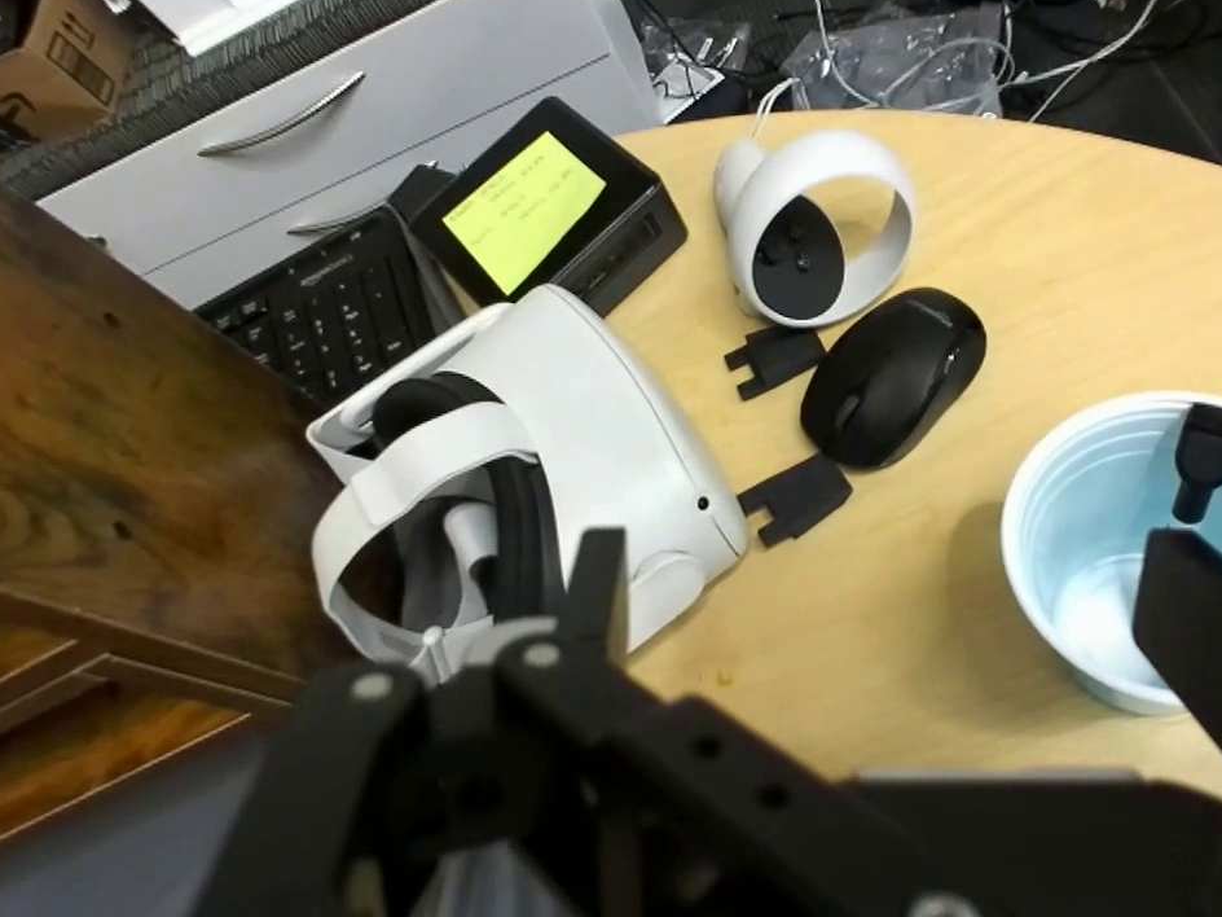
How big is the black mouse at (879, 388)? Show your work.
True span ~ 9.2 cm
Opposite edges: (823, 451), (959, 301)
Apparent span = sqrt((959 - 823)**2 + (451 - 301)**2) = 202 px
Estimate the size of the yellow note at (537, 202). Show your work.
True span ~ 7.8 cm
Opposite edges: (474, 257), (583, 163)
Apparent span = sqrt((583 - 474)**2 + (257 - 163)**2) = 144 px
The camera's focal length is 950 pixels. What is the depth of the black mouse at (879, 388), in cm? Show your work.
Depth = focal length * true span / apparent span = 950 * 9.2 / 202 = 43.3 cm
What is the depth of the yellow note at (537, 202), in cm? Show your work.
Depth = focal length * true span / apparent span = 950 * 7.8 / 144 = 51.5 cm
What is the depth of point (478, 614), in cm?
42.8
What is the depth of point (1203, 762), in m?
0.35
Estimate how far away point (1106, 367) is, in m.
0.43
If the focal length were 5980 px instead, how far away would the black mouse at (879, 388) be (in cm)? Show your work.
Depth = focal length * true span / apparent span = 5980 * 9.2 / 202 = 272.4 cm
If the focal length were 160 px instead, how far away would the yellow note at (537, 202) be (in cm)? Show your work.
Depth = focal length * true span / apparent span = 160 * 7.8 / 144 = 8.7 cm
